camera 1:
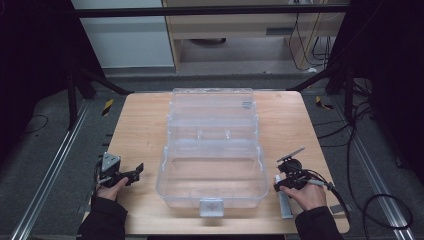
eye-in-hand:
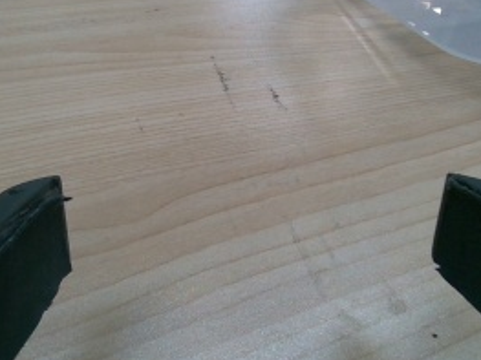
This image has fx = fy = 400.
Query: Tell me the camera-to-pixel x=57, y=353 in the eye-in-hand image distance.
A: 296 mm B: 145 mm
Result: B: 145 mm
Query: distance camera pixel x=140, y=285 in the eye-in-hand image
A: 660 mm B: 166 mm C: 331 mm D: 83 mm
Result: B: 166 mm
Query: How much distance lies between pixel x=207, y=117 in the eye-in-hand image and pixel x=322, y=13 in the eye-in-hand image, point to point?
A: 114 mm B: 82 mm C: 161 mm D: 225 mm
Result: C: 161 mm
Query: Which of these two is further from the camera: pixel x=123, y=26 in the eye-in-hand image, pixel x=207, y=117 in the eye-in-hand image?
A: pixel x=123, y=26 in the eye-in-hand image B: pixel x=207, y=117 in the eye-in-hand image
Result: A: pixel x=123, y=26 in the eye-in-hand image
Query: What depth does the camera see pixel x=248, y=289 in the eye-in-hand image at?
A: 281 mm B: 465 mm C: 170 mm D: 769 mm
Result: C: 170 mm
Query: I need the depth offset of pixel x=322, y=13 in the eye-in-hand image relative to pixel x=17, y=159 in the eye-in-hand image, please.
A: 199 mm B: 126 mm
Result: B: 126 mm
